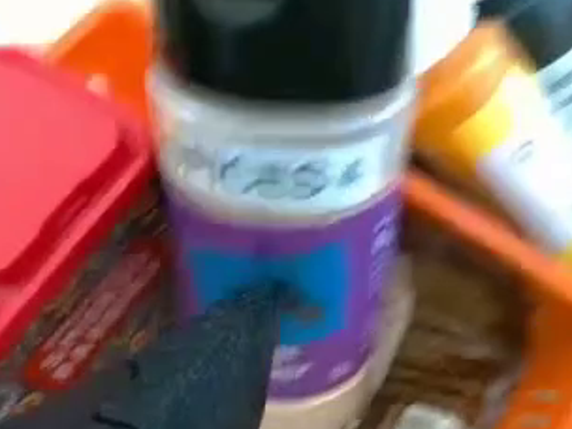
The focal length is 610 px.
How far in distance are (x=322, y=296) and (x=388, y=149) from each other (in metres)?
0.027

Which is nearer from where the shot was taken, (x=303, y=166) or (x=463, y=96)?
(x=303, y=166)

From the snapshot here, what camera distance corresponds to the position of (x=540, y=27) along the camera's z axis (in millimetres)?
139

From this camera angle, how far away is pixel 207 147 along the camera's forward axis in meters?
0.090

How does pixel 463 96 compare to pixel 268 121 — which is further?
pixel 463 96

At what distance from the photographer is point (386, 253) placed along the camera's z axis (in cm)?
10.9

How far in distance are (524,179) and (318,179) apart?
2.50 inches

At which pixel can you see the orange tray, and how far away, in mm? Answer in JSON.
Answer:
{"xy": [524, 411], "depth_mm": 123}

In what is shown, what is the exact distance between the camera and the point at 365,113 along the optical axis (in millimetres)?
87

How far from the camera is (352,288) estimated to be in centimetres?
10.5

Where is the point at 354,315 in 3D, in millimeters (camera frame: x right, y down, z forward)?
(13, 18, 110)

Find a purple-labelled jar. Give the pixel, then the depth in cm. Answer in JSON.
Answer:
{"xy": [281, 170], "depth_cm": 8.9}

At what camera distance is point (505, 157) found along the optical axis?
0.130 m

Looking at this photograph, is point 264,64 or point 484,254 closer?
point 264,64

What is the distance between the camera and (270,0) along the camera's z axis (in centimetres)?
7.7

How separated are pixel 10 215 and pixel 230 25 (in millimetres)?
51

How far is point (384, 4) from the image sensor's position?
0.080 meters

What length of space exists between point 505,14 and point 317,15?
8.2cm

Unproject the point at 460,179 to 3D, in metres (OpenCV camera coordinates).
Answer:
(0.040, -0.008, 0.136)
